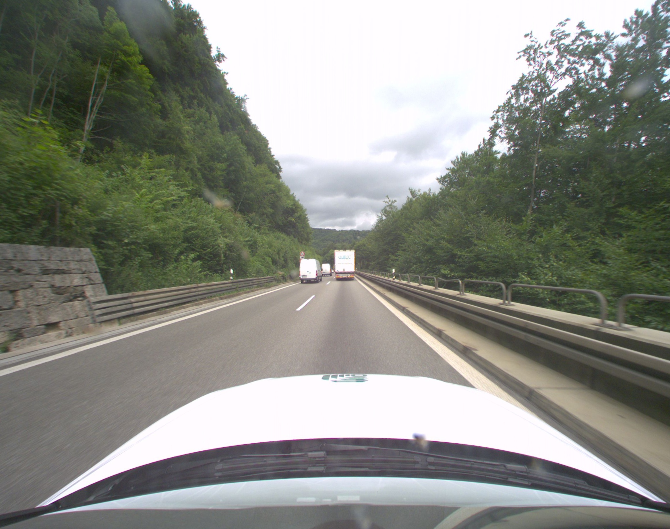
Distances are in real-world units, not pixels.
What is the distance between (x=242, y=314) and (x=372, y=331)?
5005 millimetres

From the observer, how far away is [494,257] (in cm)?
1422

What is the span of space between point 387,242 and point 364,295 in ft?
150

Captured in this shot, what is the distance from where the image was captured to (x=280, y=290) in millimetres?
21112

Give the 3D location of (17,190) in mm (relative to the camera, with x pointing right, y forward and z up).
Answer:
(-7139, 6471, 1637)

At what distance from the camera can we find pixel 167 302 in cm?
1034

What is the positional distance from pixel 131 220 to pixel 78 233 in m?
2.64

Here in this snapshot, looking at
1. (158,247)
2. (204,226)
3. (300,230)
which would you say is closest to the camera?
(158,247)

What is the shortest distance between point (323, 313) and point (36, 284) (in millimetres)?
7179

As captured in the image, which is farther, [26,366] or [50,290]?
[50,290]

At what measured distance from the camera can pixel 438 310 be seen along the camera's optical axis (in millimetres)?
8290

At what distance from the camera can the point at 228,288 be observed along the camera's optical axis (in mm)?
15910

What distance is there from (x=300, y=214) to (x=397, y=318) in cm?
7445

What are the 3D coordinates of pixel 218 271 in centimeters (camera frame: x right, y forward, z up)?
(-778, 1881, -46)

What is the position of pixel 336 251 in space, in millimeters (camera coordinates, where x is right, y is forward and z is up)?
(212, 34585, 1647)

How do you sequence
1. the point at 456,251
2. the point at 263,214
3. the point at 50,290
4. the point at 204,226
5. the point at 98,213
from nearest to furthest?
the point at 50,290 < the point at 98,213 < the point at 204,226 < the point at 456,251 < the point at 263,214

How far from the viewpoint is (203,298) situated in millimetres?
13004

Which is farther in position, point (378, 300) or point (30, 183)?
point (378, 300)

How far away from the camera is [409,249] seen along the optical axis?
40.8 m

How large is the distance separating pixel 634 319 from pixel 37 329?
15.5 meters

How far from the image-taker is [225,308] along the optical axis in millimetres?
11567

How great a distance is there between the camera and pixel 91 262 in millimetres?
7736

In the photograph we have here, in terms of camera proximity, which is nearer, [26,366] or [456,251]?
[26,366]
